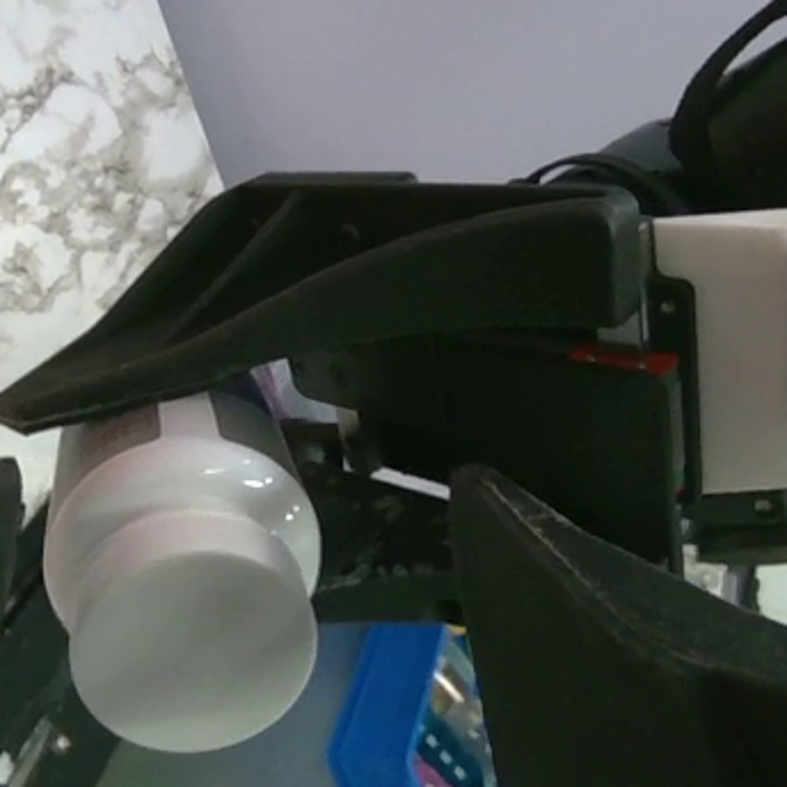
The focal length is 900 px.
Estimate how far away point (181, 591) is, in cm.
13.6
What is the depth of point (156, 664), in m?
0.14
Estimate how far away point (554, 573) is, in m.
0.10
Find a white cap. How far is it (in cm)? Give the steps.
Pixel: (195, 637)
Edges: (72, 631), (316, 631)
Size in pixels = 316 - 72 = 244 px
Physical size ≈ 3.8 cm
Distance from the camera = focal length · physical size / size in pixels = 900 · 3.8 / 244 = 14.0 cm
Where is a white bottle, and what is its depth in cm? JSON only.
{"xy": [184, 525], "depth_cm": 13.9}
